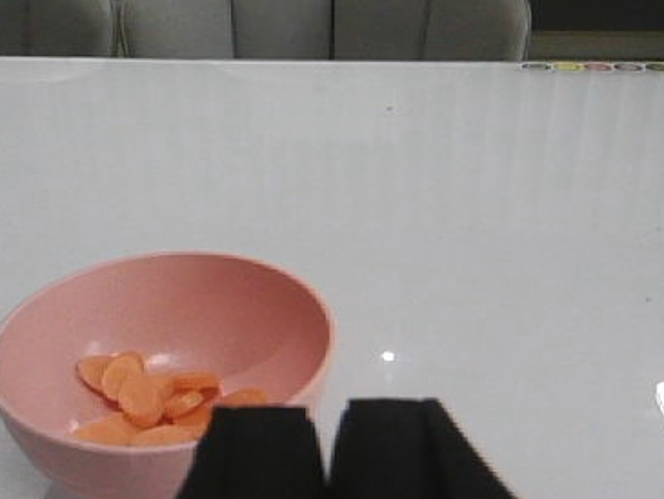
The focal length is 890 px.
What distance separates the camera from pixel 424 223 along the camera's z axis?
1.783 feet

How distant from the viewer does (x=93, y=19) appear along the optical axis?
988mm

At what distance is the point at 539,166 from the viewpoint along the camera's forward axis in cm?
61.4

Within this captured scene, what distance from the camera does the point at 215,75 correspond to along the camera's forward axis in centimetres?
79.7

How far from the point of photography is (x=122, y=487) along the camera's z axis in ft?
0.988

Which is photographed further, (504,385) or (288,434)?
(504,385)

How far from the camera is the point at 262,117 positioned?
706 millimetres

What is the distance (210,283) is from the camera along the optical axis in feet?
1.325

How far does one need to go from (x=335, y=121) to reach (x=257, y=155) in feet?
0.280

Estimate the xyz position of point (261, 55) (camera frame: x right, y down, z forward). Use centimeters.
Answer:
(-8.5, -23.2, 106.0)

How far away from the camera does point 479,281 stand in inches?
19.05

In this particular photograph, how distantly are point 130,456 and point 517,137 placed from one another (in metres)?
0.447

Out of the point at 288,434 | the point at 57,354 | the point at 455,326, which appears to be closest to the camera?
the point at 288,434

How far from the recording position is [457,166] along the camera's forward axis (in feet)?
2.019

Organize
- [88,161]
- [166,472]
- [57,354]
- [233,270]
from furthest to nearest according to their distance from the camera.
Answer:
1. [88,161]
2. [233,270]
3. [57,354]
4. [166,472]

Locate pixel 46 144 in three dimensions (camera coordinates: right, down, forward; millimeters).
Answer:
(-214, -78, 663)

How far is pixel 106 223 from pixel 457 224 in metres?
0.216

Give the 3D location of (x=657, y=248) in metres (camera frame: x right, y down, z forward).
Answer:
(0.186, -0.001, 0.514)

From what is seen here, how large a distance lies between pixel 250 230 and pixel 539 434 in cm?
23.0

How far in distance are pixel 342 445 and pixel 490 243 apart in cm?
42.1

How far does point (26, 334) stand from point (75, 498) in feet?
0.221

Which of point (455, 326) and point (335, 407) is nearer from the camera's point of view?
point (335, 407)
